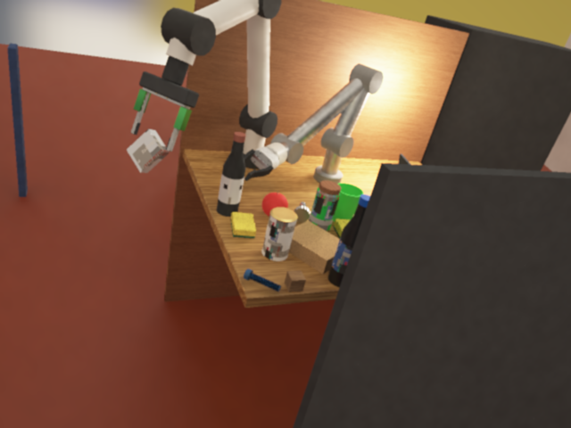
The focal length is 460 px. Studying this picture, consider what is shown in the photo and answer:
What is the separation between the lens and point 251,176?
1.279 metres

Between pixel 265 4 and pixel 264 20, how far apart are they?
5.8cm

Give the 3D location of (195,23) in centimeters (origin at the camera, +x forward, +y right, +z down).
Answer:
(106.4, -20.6, -43.8)

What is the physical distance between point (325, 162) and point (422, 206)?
40.69 inches

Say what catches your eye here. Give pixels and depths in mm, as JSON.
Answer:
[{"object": "bolt", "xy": [260, 280], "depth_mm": 1027}, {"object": "box", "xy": [314, 246], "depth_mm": 1146}, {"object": "block", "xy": [294, 281], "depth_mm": 1024}, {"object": "cup", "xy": [347, 201], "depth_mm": 1315}]

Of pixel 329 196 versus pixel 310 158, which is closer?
pixel 329 196

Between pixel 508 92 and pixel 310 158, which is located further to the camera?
pixel 508 92

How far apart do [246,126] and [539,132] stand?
163.7 cm

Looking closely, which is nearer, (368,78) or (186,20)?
(186,20)

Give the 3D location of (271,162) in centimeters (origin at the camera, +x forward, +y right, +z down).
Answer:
(135.9, -4.0, -15.1)

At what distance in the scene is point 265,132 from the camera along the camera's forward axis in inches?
60.05

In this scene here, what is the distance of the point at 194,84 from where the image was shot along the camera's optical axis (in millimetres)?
1496

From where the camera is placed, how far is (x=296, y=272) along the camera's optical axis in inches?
41.34

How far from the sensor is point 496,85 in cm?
206.0

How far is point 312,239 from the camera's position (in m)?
1.174

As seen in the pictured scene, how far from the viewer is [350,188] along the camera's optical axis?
54.23 inches

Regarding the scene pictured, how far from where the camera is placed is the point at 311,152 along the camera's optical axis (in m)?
1.792

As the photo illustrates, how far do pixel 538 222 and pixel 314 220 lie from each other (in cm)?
65.1
